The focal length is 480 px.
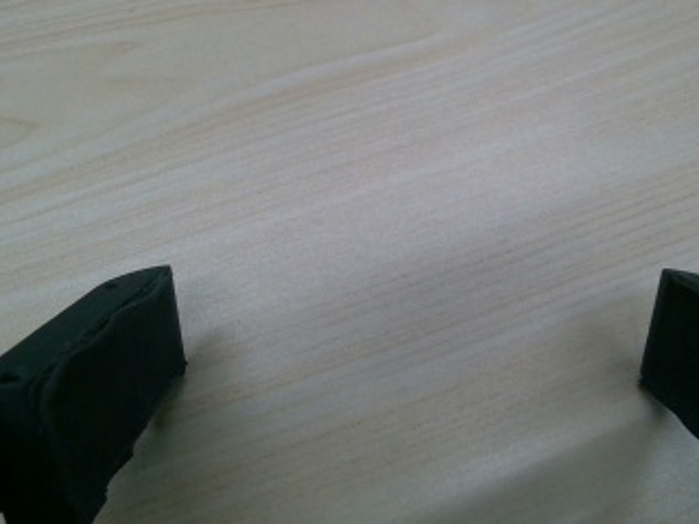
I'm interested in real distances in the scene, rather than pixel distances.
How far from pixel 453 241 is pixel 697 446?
0.209 feet

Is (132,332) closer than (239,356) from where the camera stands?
Yes

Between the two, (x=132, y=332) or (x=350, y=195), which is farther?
(x=350, y=195)

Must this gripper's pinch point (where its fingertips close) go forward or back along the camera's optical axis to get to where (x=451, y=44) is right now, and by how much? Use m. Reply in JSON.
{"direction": "forward", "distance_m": 0.026}

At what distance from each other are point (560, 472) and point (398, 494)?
31 mm

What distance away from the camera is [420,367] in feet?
0.322

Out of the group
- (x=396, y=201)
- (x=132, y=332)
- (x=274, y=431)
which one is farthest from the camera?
(x=396, y=201)

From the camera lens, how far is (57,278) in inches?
4.35

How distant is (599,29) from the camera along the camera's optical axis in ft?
0.459

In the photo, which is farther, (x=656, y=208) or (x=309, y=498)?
(x=656, y=208)

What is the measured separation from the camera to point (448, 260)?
4.26 inches

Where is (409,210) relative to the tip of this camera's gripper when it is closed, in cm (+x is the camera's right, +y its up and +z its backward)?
(0.0, 2.0, -0.2)

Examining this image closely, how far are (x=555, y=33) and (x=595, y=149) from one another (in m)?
0.043

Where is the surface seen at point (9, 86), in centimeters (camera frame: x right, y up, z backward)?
(-9.6, 5.0, -13.8)

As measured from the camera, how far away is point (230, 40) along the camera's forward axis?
0.143 meters

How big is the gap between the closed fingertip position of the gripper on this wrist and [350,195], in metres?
0.028

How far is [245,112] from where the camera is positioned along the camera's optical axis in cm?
13.0

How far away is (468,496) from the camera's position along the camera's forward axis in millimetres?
88

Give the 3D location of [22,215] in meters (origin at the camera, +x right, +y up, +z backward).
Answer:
(-0.080, 0.011, -0.118)

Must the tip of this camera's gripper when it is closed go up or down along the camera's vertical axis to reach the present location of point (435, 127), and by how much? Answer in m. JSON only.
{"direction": "up", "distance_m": 0.043}

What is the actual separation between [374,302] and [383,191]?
0.029m

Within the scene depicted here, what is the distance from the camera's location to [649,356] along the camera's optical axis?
0.294ft

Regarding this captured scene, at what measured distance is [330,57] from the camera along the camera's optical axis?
0.138 meters

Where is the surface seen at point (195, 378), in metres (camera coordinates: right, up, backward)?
(-0.032, -0.024, -0.099)

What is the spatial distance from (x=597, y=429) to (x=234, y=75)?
12.8cm

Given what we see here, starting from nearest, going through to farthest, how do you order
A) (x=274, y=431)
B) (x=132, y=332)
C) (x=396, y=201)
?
(x=132, y=332)
(x=274, y=431)
(x=396, y=201)

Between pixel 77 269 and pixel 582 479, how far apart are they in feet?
0.382
